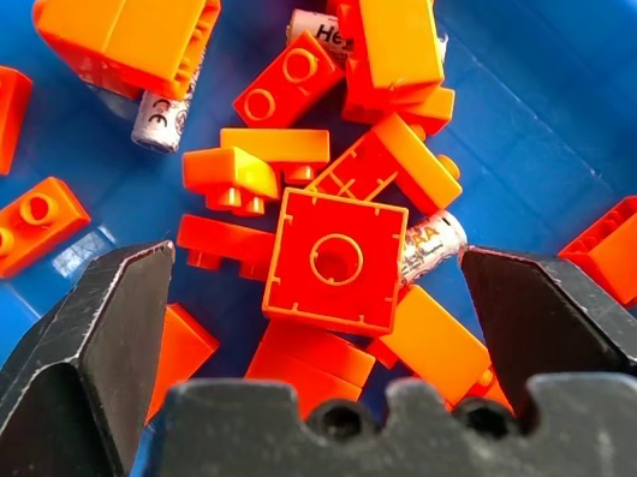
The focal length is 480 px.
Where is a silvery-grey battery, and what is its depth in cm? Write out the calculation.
Pixel: (436, 239)
Edge pixels: (413, 226), (437, 264)
Size in the image = √((437 − 413)² + (264 − 226)²) = 45 px
Actual size ≈ 1.3 cm
Depth = focal length × actual size / size in the image = 480 × 1.3 / 45 = 13.9 cm
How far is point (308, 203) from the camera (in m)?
0.116
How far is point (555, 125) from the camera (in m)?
0.147
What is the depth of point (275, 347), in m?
0.126
